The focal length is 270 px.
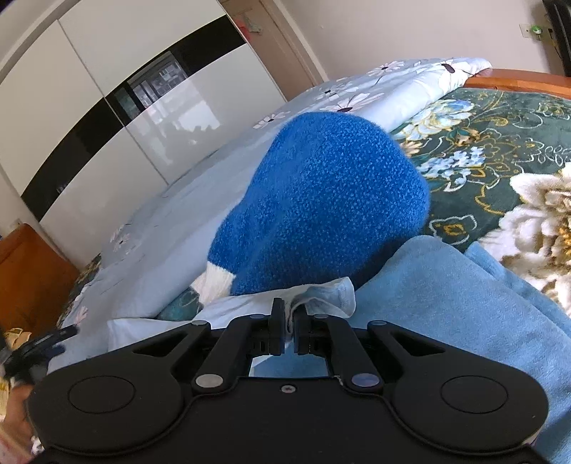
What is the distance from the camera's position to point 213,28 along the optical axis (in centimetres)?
137.8

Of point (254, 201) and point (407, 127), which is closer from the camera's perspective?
point (254, 201)

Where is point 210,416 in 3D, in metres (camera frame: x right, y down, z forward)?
(-0.016, 0.037, 0.044)

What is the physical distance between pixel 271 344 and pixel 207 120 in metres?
1.88

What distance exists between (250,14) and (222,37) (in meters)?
1.81

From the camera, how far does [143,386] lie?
49 mm

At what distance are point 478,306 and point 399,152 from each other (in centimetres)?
14.8

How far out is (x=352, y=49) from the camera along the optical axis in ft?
7.10

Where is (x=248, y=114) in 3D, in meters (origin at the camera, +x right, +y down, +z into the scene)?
(-0.295, -0.886, 1.745)

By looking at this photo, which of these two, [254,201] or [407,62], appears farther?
[407,62]

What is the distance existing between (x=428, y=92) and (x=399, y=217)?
462 mm

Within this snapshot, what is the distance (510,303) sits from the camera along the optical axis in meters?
0.10

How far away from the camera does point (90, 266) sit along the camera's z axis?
1.36m

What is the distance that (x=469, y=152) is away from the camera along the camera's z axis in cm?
31.2

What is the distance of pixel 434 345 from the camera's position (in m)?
0.07

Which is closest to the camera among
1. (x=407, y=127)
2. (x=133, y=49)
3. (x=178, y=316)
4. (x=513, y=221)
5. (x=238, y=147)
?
(x=513, y=221)

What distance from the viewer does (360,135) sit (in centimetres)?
21.6

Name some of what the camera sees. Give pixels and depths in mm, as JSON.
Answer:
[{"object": "dark green flowered blanket", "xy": [500, 143], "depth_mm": 281}, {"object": "bright blue knitted sweater", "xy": [321, 200], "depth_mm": 216}, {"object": "light blue fleecy cloth", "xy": [446, 286], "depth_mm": 130}, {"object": "glossy white wardrobe", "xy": [107, 107], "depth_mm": 1357}]
